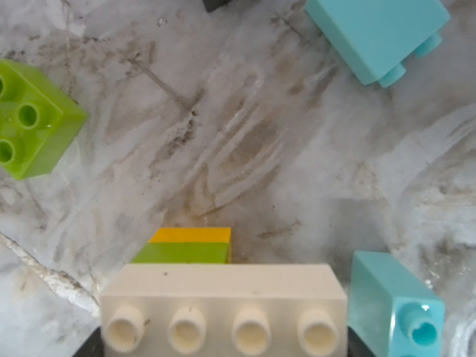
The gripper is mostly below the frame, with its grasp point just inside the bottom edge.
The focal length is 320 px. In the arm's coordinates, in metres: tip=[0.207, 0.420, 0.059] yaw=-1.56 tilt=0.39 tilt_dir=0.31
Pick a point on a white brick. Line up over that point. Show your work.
White brick: pixel (222, 297)
Spot straight below the gripper: (226, 344)
Error right in the image ~ 0.001 m
Error up in the image ~ 0.019 m
Image right, in the arm's axes = (cos(yaw), sin(yaw)) = (cos(-1.56), sin(-1.56)) = (0.011, -1.000)
Image up, in the arm's axes = (-sin(yaw), cos(yaw)) = (1.000, 0.011)
Move = error right * image right + error up * image up = 0.001 * (0.011, -1.000) + 0.019 * (1.000, 0.011) = (0.019, -0.001) m
Goal = tip + move = (0.207, 0.420) + (0.019, -0.001) = (0.226, 0.419) m
Length of the move = sqrt(0.019**2 + (-0.001)**2) = 0.019 m
Lined up before moving (within 0.02 m)? 0.019 < 0.02, so yes
